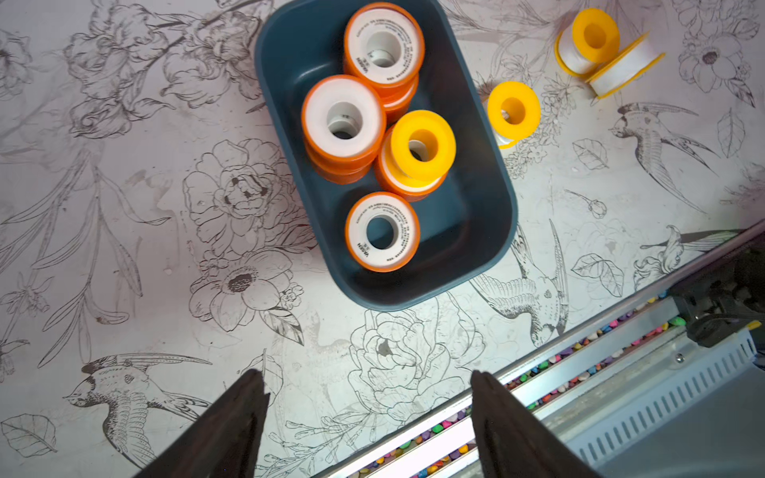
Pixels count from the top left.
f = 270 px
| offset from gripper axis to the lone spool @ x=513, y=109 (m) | right by 0.151, up by 0.070 |
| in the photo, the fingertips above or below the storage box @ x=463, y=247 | below |
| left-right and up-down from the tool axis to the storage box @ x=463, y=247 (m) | right by 0.093, down by 0.045 |
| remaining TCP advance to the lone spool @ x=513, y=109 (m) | 0.245 |
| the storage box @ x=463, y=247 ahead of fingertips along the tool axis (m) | 0.171 |
